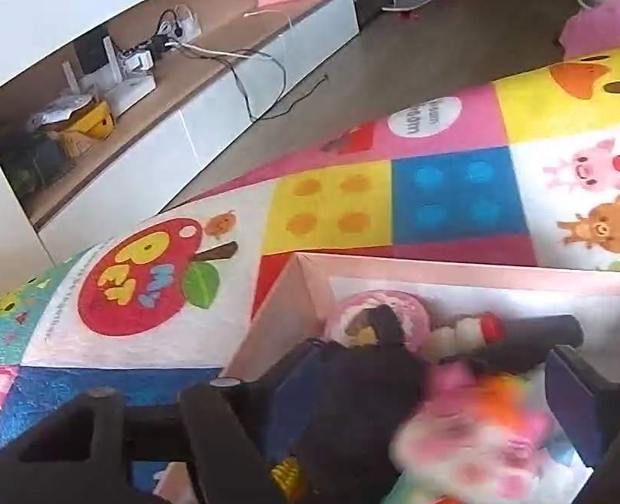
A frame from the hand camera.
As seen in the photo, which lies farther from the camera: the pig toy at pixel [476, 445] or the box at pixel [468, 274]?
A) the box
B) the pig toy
A) the box
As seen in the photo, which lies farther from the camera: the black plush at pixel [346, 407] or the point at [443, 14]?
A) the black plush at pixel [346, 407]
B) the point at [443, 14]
B) the point at [443, 14]
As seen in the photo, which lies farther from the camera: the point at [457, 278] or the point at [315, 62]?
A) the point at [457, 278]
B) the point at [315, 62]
B) the point at [315, 62]
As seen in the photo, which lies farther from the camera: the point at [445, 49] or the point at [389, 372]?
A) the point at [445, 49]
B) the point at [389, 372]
A) the point at [445, 49]
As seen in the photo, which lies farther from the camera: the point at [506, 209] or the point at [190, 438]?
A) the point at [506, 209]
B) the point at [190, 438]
A) the point at [506, 209]
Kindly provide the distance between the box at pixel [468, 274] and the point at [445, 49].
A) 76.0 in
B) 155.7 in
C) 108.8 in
A) 76.0 in
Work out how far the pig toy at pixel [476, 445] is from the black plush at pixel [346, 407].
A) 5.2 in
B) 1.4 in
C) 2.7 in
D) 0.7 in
C) 2.7 in
